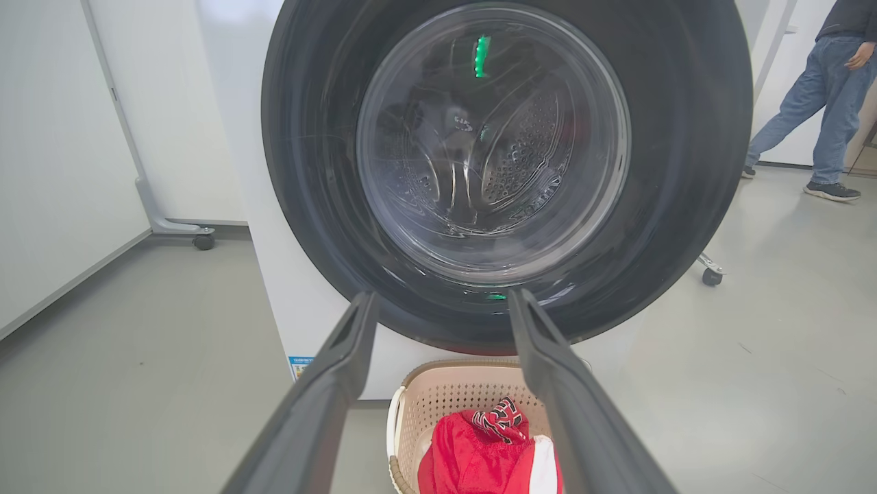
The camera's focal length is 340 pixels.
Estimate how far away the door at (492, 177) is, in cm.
35.4
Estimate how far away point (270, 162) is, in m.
0.38
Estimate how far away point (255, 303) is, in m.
0.86
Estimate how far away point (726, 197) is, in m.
0.32
